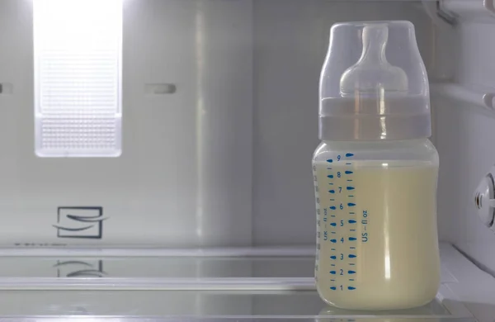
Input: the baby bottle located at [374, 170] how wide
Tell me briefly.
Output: Roughly 70 mm.
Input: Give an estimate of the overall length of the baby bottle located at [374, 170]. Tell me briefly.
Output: Best guess, 163 mm.
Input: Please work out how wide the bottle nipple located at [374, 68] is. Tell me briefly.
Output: I'd put it at 42 mm.
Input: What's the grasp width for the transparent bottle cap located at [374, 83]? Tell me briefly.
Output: About 62 mm.
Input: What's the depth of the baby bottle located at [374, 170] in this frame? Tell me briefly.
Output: It's 689 mm away.
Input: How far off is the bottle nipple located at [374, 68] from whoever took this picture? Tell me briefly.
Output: 719 mm.
